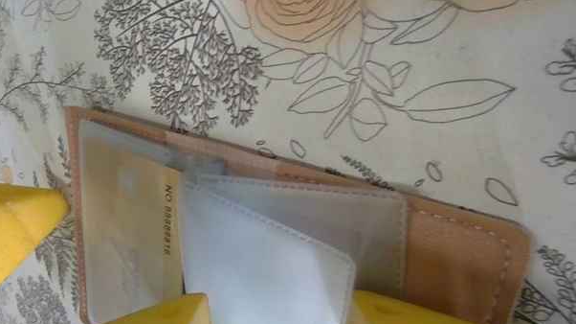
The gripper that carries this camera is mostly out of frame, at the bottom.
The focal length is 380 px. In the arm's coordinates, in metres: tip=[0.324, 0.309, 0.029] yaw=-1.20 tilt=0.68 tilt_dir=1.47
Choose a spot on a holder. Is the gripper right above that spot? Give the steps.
Holder: pixel (461, 254)
Going straight down, the gripper lands at: (283, 305)
Gap right in the picture ≈ 0.039 m
Gap up in the picture ≈ 0.017 m
Picture right, in the arm's axes = (cos(yaw), sin(yaw)) = (cos(-1.20), sin(-1.20)) = (0.362, -0.932)
Picture up, in the arm's axes = (-sin(yaw), cos(yaw)) = (0.932, 0.362)
Move = gap right × picture right + gap up × picture up = 0.039 × (0.362, -0.932) + 0.017 × (0.932, 0.362) = (0.030, -0.030) m
Goal = tip + move = (0.324, 0.309) + (0.030, -0.030) = (0.354, 0.279) m
Length of the move = √(0.030² + (-0.030)²) = 0.042 m
Lined up (within 0.02 m)? 0.042 ≥ 0.02, so no
